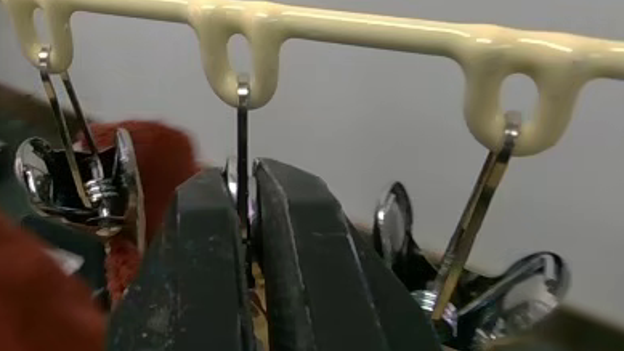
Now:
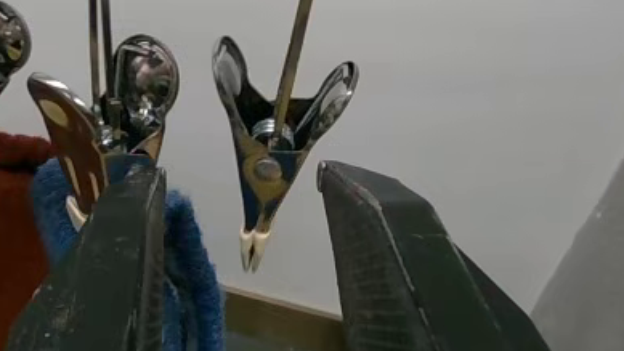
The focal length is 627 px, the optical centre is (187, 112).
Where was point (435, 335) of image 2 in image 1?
on the gripper
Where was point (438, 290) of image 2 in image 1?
on the gripper
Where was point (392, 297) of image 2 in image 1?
on the gripper
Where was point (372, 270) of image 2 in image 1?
on the gripper
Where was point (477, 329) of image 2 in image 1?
on the gripper
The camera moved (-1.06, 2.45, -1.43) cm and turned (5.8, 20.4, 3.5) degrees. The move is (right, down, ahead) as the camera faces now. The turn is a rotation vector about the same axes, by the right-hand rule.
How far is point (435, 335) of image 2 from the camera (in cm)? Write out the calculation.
Match in image 1: it moves with the camera, so can't triangulate
Depth by eye: about 6.2 cm
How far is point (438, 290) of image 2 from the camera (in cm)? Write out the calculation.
Match in image 1: it moves with the camera, so can't triangulate
Depth by eye: about 6.7 cm
